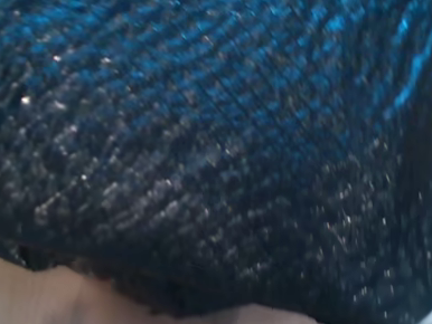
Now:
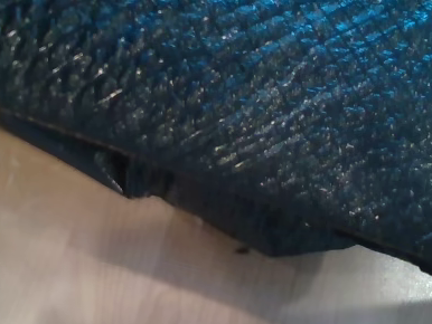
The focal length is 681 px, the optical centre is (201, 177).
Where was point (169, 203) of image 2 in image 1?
[76, 272]
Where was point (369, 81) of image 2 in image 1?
[244, 143]
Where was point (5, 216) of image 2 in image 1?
out of view
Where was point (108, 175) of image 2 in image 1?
[10, 250]
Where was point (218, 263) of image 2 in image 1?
out of view
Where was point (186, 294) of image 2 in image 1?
out of view
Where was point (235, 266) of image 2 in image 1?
out of view
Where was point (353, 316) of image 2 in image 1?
out of view
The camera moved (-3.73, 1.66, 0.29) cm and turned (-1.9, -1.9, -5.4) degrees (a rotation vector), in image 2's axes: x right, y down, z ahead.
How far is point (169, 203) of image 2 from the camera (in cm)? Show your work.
In image 1: (76, 272)
Lens distortion: small
With the camera's turn undone = (76, 272) rotated by (1.9, 1.9, 5.4) degrees = (92, 238)
Shift in x = 92 - 169 = -77 px
Pixels from centre = 92 - 201 = -109 px
Depth = (focal length * move right - pixels from centre * move ahead) / shift = (681 * (-3.73) - (-109) * 0.29) / (-77) = (-2540.13 - (-31.61)) / (-77) = -2508.52 / (-77) = 32.6 cm
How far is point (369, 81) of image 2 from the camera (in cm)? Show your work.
In image 1: (244, 143)
Lens distortion: small
With the camera's turn undone = (244, 143) rotated by (1.9, 1.9, 5.4) degrees = (271, 126)
Shift in x = 271 - 369 = -98 px
Pixels from centre = 271 - 201 = 70 px
Depth = (focal length * move right - pixels from centre * move ahead) / shift = (681 * (-3.73) - 70 * 0.29) / (-98) = (-2540.13 - 20.3) / (-98) = -2560.43 / (-98) = 26.1 cm
